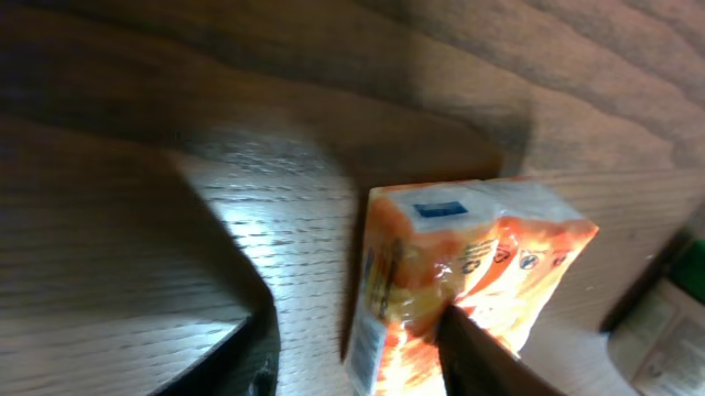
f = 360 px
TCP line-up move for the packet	2.6 centimeters to the right; 3.0 centimeters up
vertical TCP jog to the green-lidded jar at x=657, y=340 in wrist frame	7.8 centimeters down
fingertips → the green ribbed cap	19.6 centimeters
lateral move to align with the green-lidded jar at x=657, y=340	16.1 centimeters to the right
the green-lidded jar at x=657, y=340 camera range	18.7 centimeters
